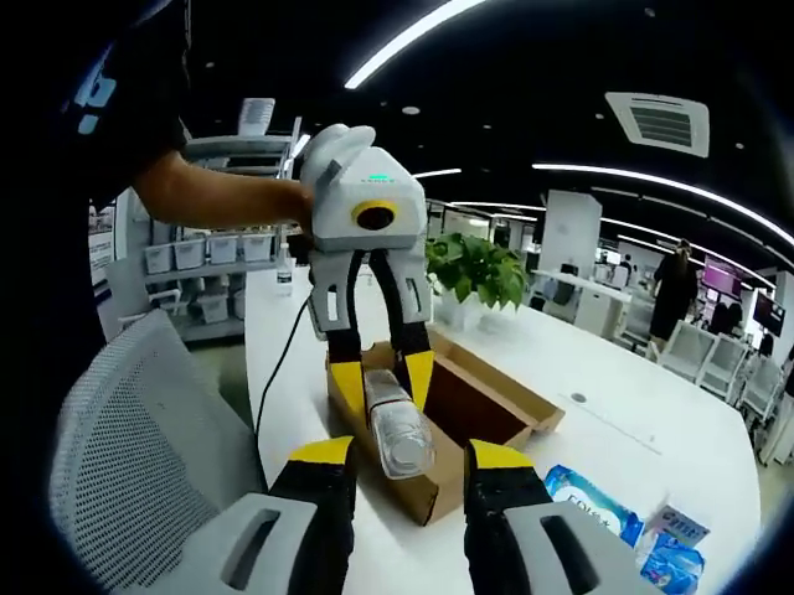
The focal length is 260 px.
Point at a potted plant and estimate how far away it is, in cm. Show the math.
Pixel: (475, 272)
Edge pixels: (464, 235), (486, 306)
Span in the image = √((486 − 464)² + (306 − 235)²) = 74 px
True span ≈ 21.2 cm
Depth = focal length × true span / span in the image = 260 × 21.2 / 74 = 74.5 cm
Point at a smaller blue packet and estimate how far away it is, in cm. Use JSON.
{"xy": [566, 486], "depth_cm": 23.8}
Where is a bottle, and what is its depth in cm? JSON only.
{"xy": [398, 424], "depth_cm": 12.4}
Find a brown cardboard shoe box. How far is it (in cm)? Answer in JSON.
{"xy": [475, 402], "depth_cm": 35.0}
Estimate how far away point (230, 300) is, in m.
2.146
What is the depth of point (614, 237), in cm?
479.5
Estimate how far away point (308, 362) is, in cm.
53.5
